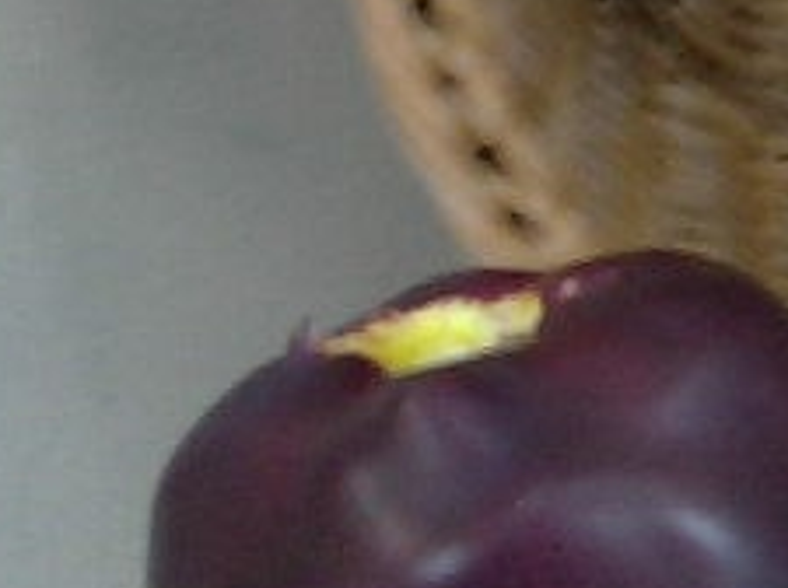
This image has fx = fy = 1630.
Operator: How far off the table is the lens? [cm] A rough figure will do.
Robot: 29
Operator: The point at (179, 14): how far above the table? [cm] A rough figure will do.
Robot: 0
